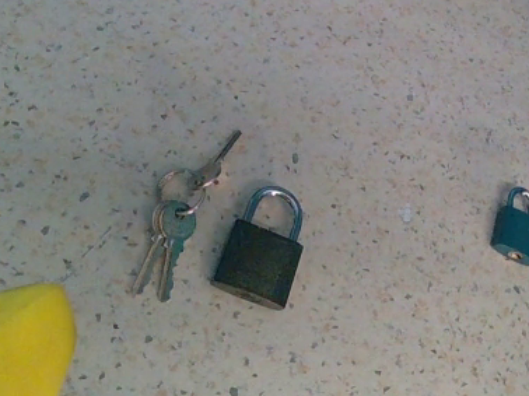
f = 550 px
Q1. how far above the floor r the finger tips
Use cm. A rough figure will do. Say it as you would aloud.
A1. Fourteen centimetres

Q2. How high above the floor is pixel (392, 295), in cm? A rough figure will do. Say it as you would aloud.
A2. Zero centimetres

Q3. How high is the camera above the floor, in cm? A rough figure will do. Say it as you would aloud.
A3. Twenty-three centimetres

